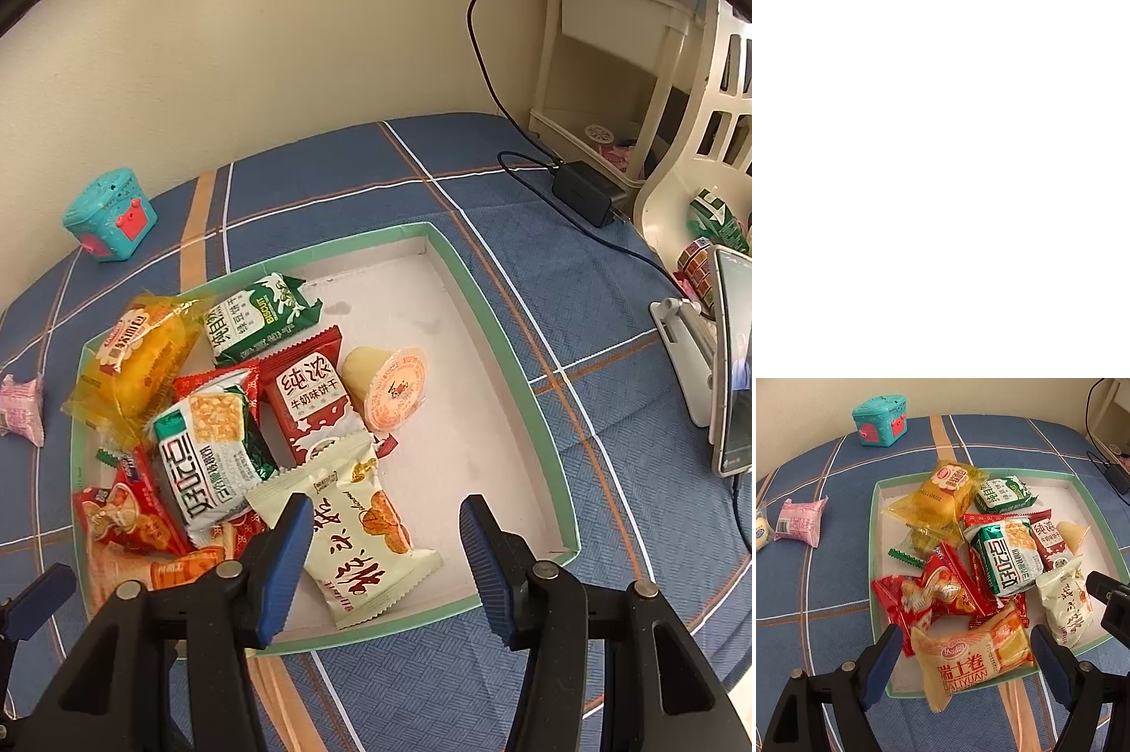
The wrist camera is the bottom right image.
Of the two, the orange Swiss-roll packet at (x=973, y=662) and the green-rimmed tray at (x=876, y=534), the farther is the green-rimmed tray.
The photo places point (x=865, y=639) at a depth of 17.5 cm.
Going straight from the green-rimmed tray at (x=876, y=534) to the orange Swiss-roll packet at (x=973, y=662) covers 15.7 cm.
The camera is separated from point (x=939, y=554) by 16.2 cm.
Between point (x=1085, y=570) and point (x=900, y=719), the one that comes first in depth is point (x=900, y=719).
